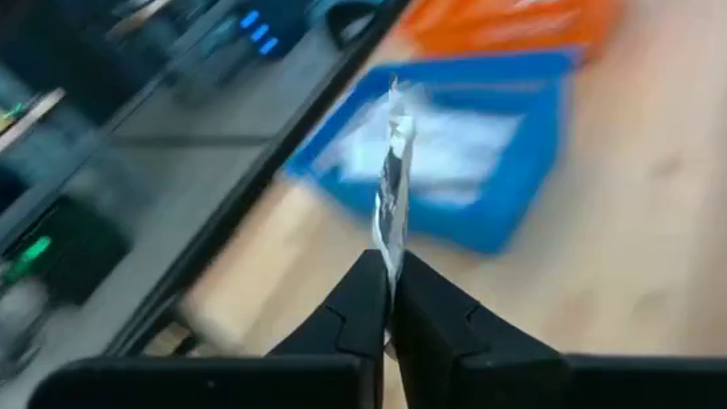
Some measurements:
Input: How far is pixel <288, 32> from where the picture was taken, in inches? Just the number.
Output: 139.6
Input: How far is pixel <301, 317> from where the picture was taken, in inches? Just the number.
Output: 11.1
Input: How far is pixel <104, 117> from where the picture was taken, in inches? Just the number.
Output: 124.1
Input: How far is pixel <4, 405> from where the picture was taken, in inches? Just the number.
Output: 84.4
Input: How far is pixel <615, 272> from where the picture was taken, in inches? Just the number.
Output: 7.9
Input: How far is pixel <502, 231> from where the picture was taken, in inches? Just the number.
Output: 9.1
